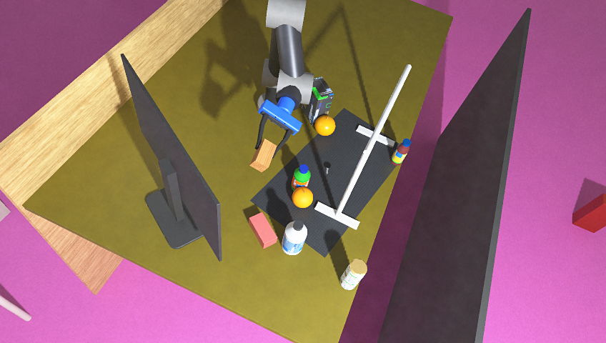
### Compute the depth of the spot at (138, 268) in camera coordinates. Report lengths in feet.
It's 6.9ft away.

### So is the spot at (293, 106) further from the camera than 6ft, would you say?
No.

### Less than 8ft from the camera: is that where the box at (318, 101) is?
Yes.

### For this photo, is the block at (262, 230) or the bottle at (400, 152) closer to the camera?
Should be the block.

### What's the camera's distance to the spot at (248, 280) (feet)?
4.1ft, roughly.

